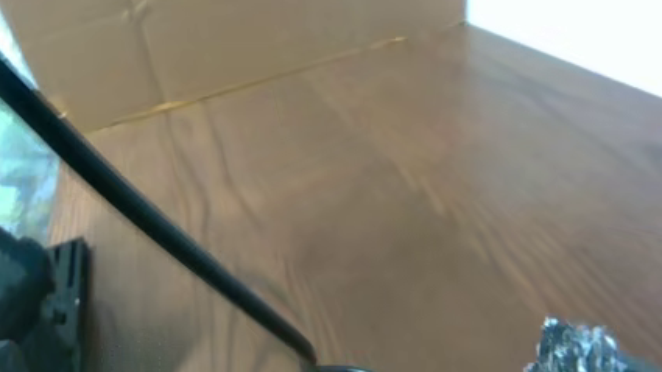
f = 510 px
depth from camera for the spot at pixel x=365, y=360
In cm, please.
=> 41.3 cm
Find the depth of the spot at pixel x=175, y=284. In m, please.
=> 0.514 m
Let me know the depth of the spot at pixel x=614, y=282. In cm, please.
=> 45.4 cm
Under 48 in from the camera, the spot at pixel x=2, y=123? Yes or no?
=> yes
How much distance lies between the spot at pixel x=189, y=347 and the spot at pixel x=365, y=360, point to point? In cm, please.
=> 15.9 cm
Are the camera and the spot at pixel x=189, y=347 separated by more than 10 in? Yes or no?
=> yes
